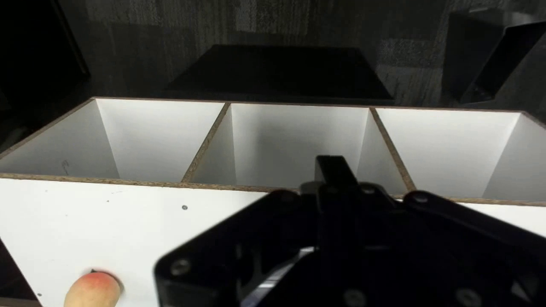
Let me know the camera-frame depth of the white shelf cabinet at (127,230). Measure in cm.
45.3 cm

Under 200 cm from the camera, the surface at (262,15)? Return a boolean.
True

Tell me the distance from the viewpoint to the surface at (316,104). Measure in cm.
65.6 cm

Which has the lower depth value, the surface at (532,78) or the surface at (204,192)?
The surface at (204,192)

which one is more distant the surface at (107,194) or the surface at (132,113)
The surface at (132,113)

